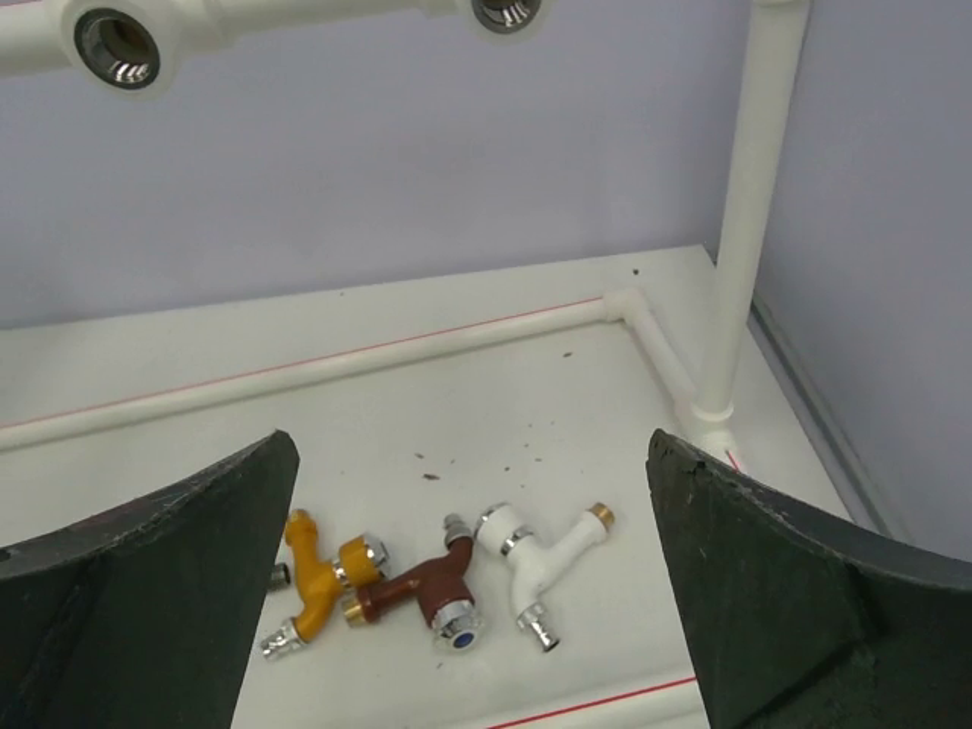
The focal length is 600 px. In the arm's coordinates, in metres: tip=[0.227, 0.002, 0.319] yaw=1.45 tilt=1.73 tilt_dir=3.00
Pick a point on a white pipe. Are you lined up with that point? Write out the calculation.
White pipe: pixel (778, 23)
Going straight down, the gripper lands: below the picture
Offset right in the picture ≈ 0.149 m
Offset up in the picture ≈ 0.220 m
Picture right, in the arm's axes = (cos(yaw), sin(yaw)) = (cos(1.45), sin(1.45)) = (0.121, 0.993)
Picture up, in the arm's axes = (-sin(yaw), cos(yaw)) = (-0.993, 0.121)
Move = offset right × picture right + offset up × picture up = 0.149 × (0.121, 0.993) + 0.220 × (-0.993, 0.121) = (-0.200, 0.175) m
New position = tip + move = (0.227, 0.002) + (-0.200, 0.175) = (0.027, 0.177) m
Distance to move = √((-0.200)² + 0.175²) = 0.266 m
Lined up (within 0.02 m)? 0.266 ≥ 0.02, so no
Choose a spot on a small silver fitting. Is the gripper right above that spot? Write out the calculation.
Small silver fitting: pixel (281, 641)
Going straight down, the gripper lands: below the picture
Offset right in the picture ≈ -0.180 m
Offset up in the picture ≈ 0.093 m
Picture right, in the arm's axes = (cos(yaw), sin(yaw)) = (cos(1.45), sin(1.45)) = (0.121, 0.993)
Picture up, in the arm's axes = (-sin(yaw), cos(yaw)) = (-0.993, 0.121)
Move = offset right × picture right + offset up × picture up = -0.180 × (0.121, 0.993) + 0.093 × (-0.993, 0.121) = (-0.114, -0.167) m
New position = tip + move = (0.227, 0.002) + (-0.114, -0.167) = (0.113, -0.165) m
Distance to move = √((-0.114)² + (-0.167)²) = 0.202 m
Lined up (within 0.02 m)? 0.202 ≥ 0.02, so no
